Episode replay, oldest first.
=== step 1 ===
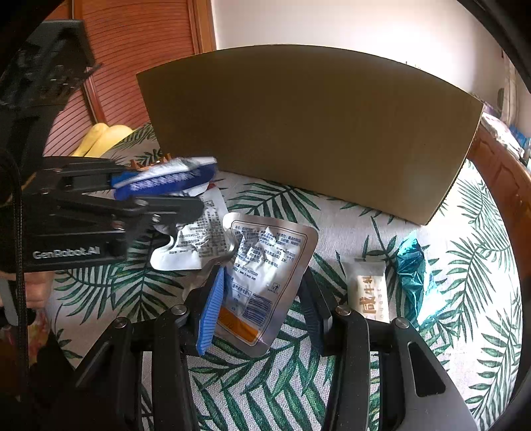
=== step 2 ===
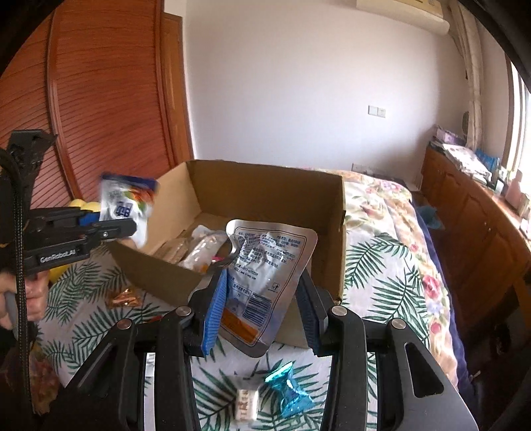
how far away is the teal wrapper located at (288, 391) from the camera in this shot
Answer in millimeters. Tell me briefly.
Around 154 millimetres.
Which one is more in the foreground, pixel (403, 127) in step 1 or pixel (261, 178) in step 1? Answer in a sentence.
Pixel (403, 127) in step 1 is nearer.
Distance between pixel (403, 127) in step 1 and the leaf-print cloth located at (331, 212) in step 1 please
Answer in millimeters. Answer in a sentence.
I get 89 millimetres.
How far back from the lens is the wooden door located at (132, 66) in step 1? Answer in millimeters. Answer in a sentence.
The depth is 578 millimetres.
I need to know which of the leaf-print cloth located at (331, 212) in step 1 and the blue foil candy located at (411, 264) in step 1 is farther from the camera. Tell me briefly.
Farther: the leaf-print cloth
